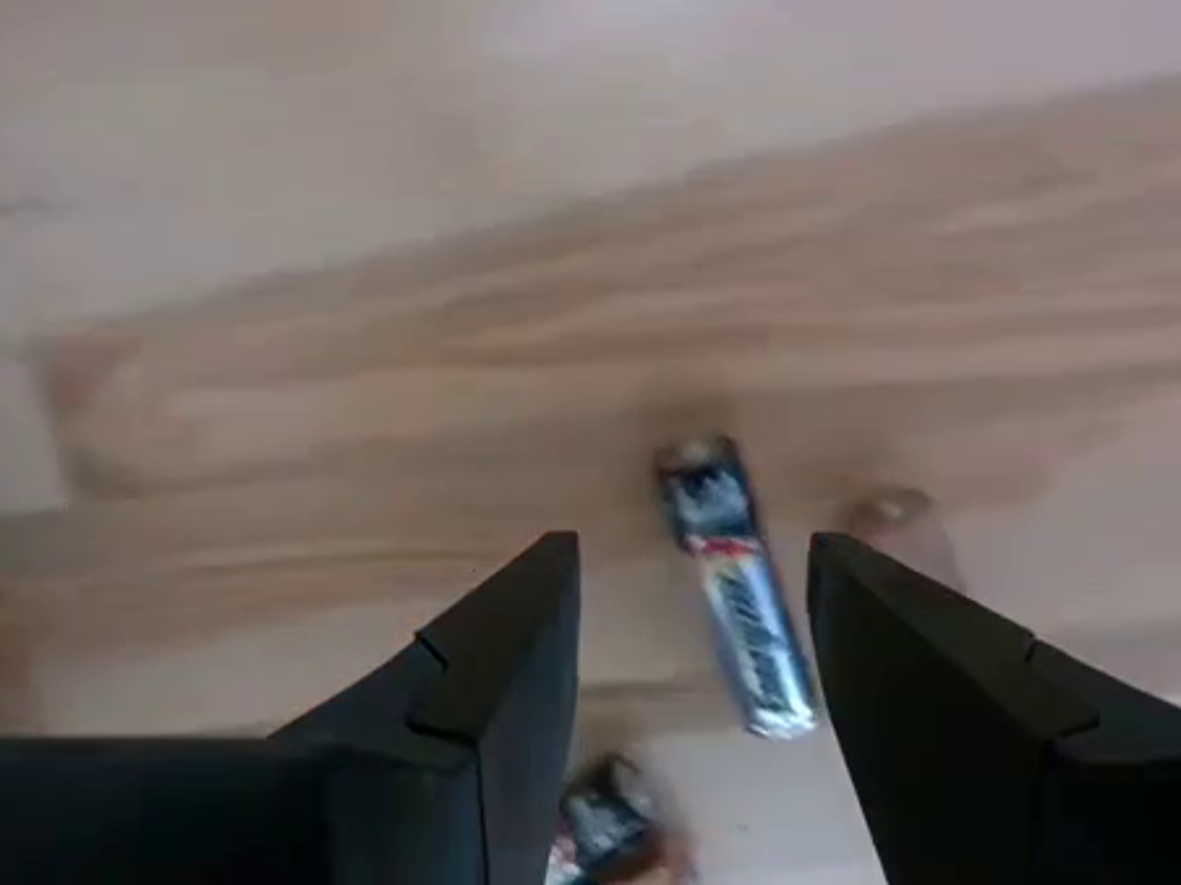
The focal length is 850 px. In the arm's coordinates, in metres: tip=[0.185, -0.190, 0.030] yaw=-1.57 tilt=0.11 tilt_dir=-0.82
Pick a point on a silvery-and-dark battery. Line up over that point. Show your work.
Silvery-and-dark battery: pixel (738, 599)
Where the gripper would land: (663, 510)
Gap right in the image ≈ 0.011 m
Gap up in the image ≈ -0.013 m
Image right, in the arm's axes = (cos(yaw), sin(yaw)) = (cos(-1.57), sin(-1.57)) = (0.001, -1.000)
Image up, in the arm's axes = (-sin(yaw), cos(yaw)) = (1.000, 0.001)
Move = gap right · image right + gap up · image up = 0.011 · (0.001, -1.000) + (-0.013) · (1.000, 0.001) = (-0.013, -0.011) m
New position = tip + move = (0.185, -0.190) + (-0.013, -0.011) = (0.172, -0.201) m
Distance to move = √((-0.013)² + (-0.011)²) = 0.017 m
Lined up before moving (within 0.02 m)? 0.017 < 0.02, so yes
